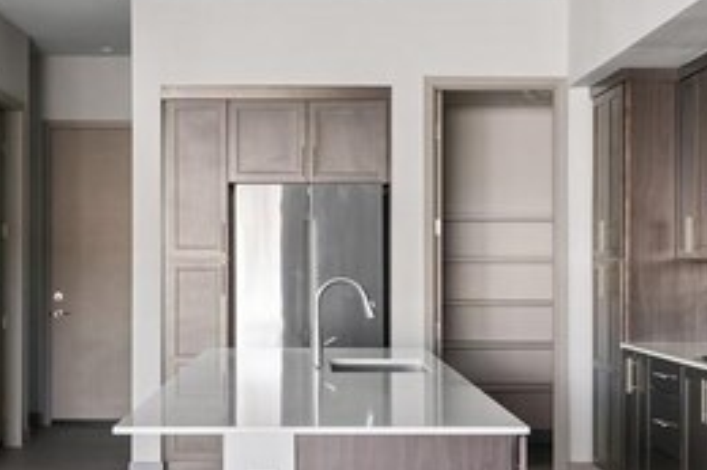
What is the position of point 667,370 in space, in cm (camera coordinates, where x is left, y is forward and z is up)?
(-149, 530, -65)

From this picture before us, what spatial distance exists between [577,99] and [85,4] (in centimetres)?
311

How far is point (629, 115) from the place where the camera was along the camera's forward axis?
20.1ft

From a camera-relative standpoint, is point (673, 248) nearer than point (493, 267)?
Yes

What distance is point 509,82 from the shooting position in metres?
6.84

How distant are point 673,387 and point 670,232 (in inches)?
43.3

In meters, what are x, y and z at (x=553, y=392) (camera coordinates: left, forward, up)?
(-1.24, 6.90, -0.98)

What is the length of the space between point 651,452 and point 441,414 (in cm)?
278

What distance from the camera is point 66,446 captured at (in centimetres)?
785

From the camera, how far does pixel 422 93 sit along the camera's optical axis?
6801mm

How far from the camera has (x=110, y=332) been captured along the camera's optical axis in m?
8.73

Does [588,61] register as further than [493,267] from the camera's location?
No

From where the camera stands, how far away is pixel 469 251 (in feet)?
25.4

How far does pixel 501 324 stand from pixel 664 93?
7.24 feet

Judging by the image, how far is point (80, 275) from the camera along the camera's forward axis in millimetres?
8750

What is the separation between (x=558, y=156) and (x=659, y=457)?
2096 mm

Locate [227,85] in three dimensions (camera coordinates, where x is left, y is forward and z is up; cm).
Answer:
(77, 674, 90)

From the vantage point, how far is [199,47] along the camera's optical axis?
22.2ft

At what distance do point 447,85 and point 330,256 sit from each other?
127 cm

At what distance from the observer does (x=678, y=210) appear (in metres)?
6.00
